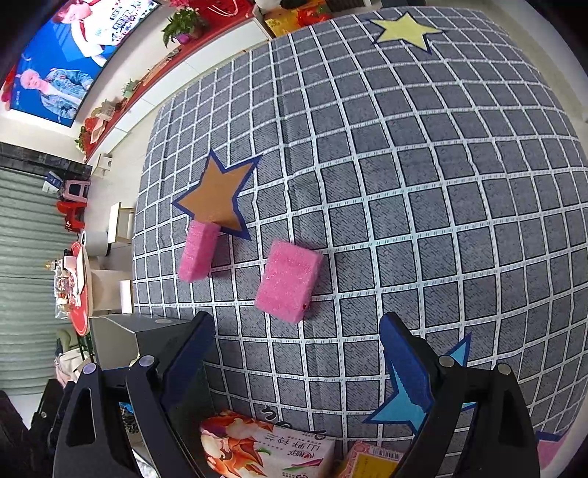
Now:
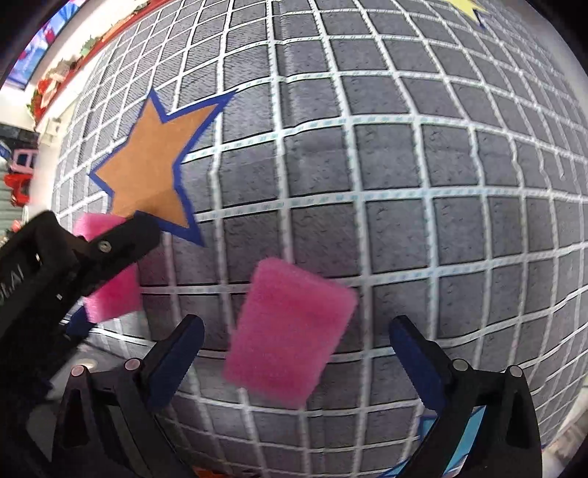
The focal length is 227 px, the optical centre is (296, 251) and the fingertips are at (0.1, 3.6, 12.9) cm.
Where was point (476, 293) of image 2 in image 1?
[406, 255]
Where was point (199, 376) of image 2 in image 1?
[242, 320]
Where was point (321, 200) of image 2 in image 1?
[306, 211]
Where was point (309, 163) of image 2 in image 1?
[300, 192]
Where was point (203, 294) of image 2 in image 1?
[249, 266]
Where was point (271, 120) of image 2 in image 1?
[281, 171]
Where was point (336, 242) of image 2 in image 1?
[313, 231]
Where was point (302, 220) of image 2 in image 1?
[298, 222]
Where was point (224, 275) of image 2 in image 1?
[261, 254]
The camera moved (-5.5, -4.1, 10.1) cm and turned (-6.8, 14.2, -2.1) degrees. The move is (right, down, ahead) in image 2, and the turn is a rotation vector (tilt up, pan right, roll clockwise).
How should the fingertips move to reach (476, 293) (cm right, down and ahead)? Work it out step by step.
Same point in image 1: (406, 255)
Lens distortion: too large to triangulate
Estimated depth ~ 10.1 cm
Right of the camera ~ 10.6 cm
Down from the camera ~ 2.5 cm
From the fingertips = (right, down, depth) - fingertips = (10.6, 2.5, 10.1) - (0.1, 3.6, 12.9) = (10.5, -1.1, -2.8) cm
Between the fingers? no
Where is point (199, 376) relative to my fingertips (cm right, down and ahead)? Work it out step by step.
Same point in image 1: (242, 320)
Lens distortion: too large to triangulate
Estimated depth ~ 13.1 cm
Right of the camera ~ -6.9 cm
Down from the camera ~ 8.7 cm
From the fingertips = (right, down, depth) - fingertips = (-6.9, 8.7, 13.1) - (0.1, 3.6, 12.9) = (-7.0, 5.1, 0.2) cm
Between the fingers? no
